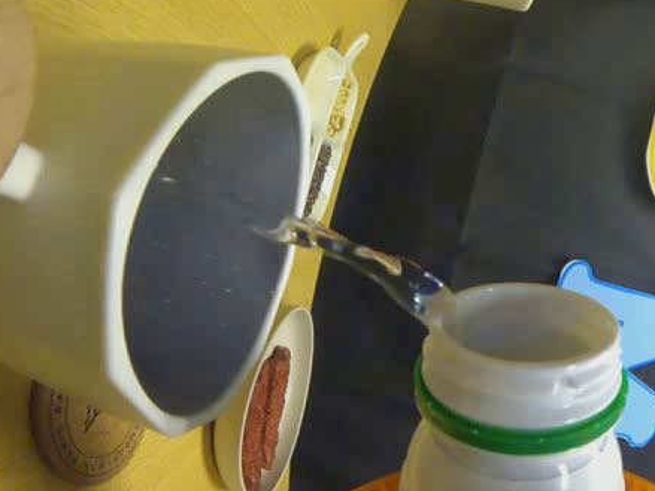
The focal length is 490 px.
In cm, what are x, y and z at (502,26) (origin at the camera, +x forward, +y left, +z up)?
(74.3, -26.5, 44.9)

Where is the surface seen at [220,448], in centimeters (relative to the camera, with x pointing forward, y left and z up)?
(28.6, 7.9, -14.0)

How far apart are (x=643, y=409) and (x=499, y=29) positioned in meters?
0.843

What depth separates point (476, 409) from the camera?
0.258 feet

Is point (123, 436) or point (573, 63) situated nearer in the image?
point (123, 436)

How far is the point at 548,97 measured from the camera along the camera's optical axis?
0.730 meters

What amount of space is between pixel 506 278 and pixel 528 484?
2.308 feet

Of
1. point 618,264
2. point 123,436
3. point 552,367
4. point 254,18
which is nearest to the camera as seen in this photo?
point 552,367

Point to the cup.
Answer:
[148, 235]

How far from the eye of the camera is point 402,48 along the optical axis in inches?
30.19

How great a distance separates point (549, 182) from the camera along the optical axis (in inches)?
28.57

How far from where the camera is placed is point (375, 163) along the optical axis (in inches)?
30.35

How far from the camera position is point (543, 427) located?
0.241 ft

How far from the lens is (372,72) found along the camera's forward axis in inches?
23.71

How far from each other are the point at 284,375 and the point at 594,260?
57.6 cm

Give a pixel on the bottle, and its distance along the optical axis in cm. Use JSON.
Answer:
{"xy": [511, 473], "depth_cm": 7.8}

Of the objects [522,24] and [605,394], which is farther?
[522,24]

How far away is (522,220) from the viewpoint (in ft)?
2.398

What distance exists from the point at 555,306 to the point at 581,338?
0.034ft
